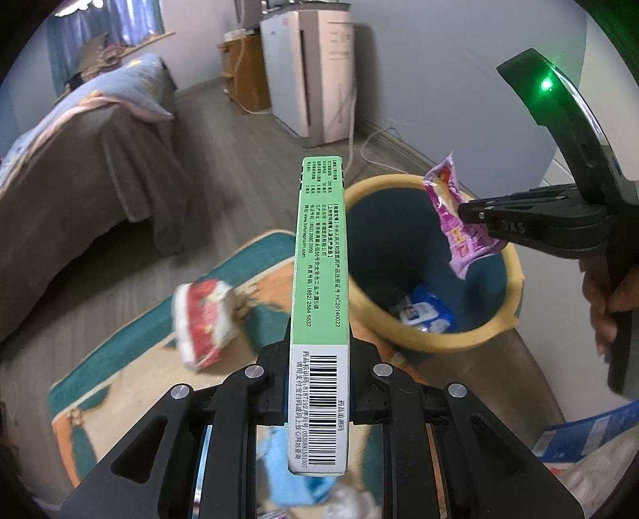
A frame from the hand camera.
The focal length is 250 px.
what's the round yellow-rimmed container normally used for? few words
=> holding trash
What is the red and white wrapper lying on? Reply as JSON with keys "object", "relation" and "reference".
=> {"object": "red and white wrapper", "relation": "on", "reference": "rug"}
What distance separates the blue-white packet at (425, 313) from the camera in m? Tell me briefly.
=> Depth: 0.384 metres.
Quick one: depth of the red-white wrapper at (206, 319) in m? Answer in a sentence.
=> The camera is 0.220 metres from the red-white wrapper at (206, 319).
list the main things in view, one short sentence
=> There's a green and white box, two black grippers, a yellow-rimmed bin, a pink wrapper, a red and white wrapper, blue packets, a rug, a bed and a white appliance.
